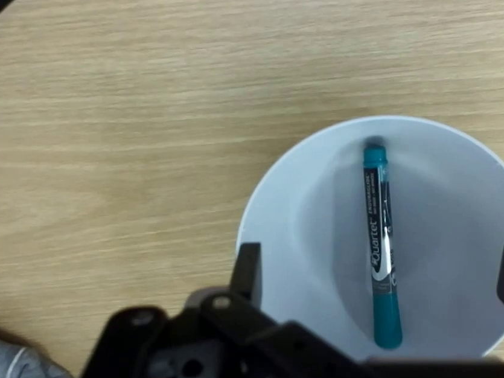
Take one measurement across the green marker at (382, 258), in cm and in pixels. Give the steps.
Real span ≈ 13.9 cm
Edges: (375, 144), (389, 349)
Span in the image = sqrt((389 - 375)^2 + (349 - 144)^2) = 205 px
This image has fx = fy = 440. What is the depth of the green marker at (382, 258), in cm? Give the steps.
Depth = focal length * real span / span in the image = 440 * 13.9 / 205 = 29.8 cm
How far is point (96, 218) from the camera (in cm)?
31.9
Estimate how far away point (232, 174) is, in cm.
30.7
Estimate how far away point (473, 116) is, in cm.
28.7
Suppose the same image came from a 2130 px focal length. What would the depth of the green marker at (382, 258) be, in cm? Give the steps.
Depth = focal length * real span / span in the image = 2130 * 13.9 / 205 = 144.4 cm
